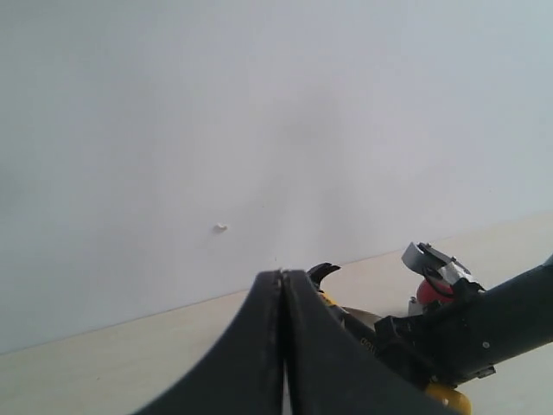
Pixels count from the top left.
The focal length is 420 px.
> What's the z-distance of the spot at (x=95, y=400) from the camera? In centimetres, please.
about 52.6 centimetres
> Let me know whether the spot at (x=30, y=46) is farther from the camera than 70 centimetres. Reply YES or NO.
NO
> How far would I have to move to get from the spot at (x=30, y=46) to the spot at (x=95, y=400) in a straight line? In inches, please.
about 17.3 inches
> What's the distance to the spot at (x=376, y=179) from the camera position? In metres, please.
about 0.747 metres
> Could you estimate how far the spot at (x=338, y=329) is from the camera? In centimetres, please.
about 8.4 centimetres
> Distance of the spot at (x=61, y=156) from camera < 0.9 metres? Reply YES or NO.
YES
